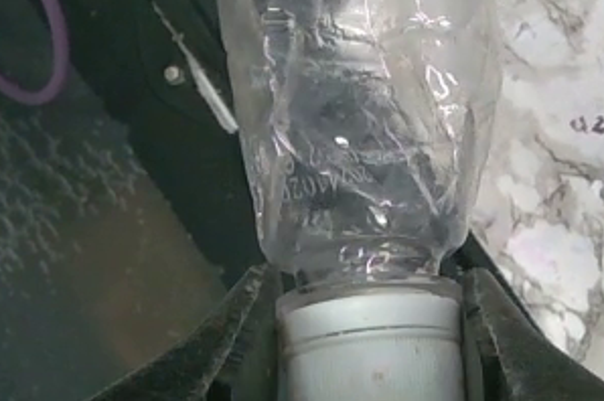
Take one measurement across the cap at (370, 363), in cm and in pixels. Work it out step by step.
Real size ≈ 2.8 cm
Endpoints: (289, 373), (458, 353)
Size in the image = √((458 - 289)² + (373 - 353)²) = 170 px
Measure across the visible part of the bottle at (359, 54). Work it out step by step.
Real size ≈ 5.0 cm
Endpoints: (231, 76), (493, 33)
Size in the image = √((493 - 231)² + (76 - 33)²) = 266 px
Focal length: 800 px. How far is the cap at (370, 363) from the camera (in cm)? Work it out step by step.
Depth = focal length × real size / size in the image = 800 × 2.8 / 170 = 13.2 cm
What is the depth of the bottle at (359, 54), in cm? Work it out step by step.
Depth = focal length × real size / size in the image = 800 × 5.0 / 266 = 15.0 cm
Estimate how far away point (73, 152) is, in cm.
48.2
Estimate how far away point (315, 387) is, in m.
0.128
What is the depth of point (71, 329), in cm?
49.0
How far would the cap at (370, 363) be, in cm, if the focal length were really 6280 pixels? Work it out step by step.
Depth = focal length × real size / size in the image = 6280 × 2.8 / 170 = 103.4 cm
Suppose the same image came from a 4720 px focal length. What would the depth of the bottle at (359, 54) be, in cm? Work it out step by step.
Depth = focal length × real size / size in the image = 4720 × 5.0 / 266 = 88.7 cm
